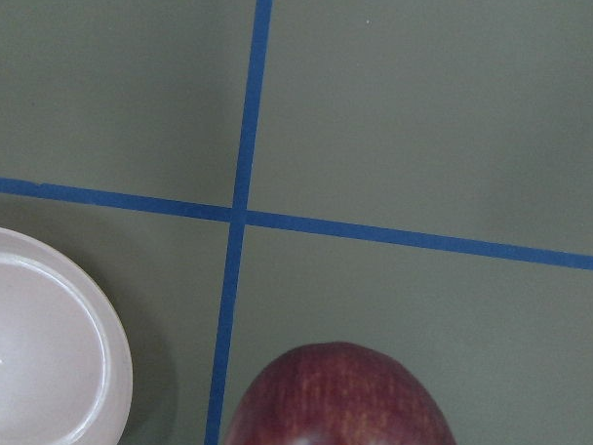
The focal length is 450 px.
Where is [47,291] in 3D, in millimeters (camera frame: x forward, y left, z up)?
(305, 167, -46)

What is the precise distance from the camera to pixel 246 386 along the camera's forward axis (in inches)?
12.96

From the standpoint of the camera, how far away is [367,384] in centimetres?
15.9

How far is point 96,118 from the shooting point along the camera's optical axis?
0.299 metres

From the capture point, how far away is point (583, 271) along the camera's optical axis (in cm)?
32.0

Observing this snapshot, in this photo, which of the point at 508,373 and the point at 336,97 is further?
the point at 508,373

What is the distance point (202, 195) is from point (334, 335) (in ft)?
0.444

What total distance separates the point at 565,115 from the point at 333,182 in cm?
16.4

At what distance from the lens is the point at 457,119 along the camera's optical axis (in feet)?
1.001

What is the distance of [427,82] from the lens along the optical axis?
30.2 centimetres

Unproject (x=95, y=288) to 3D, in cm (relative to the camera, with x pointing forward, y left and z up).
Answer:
(28.7, 12.7, -4.2)

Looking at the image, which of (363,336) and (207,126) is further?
(363,336)

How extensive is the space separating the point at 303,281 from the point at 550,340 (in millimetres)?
186

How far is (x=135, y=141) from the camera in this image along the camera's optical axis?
0.989 feet

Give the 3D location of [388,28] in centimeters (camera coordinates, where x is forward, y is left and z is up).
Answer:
(29.7, -6.0, 12.7)

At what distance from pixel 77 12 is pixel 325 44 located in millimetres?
159

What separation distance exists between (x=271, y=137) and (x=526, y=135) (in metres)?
0.173

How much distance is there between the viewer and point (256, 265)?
316mm

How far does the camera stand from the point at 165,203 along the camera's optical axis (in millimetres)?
307

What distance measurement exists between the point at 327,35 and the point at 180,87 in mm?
101

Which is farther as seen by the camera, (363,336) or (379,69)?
(363,336)
